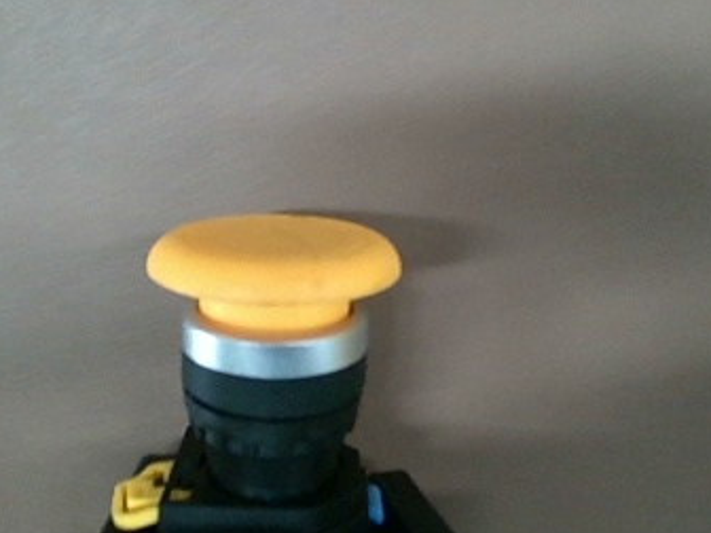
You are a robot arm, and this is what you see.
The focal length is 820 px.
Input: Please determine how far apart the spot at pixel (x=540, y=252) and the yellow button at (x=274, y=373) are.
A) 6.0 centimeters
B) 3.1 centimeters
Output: A) 6.0 centimeters
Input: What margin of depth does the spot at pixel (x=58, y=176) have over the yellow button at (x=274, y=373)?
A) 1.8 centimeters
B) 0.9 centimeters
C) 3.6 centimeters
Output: C) 3.6 centimeters
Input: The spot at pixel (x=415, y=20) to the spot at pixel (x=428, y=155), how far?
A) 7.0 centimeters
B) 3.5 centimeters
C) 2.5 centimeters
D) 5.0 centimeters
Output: C) 2.5 centimeters
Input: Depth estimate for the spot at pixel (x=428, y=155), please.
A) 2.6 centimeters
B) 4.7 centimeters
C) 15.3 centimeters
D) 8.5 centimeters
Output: C) 15.3 centimeters
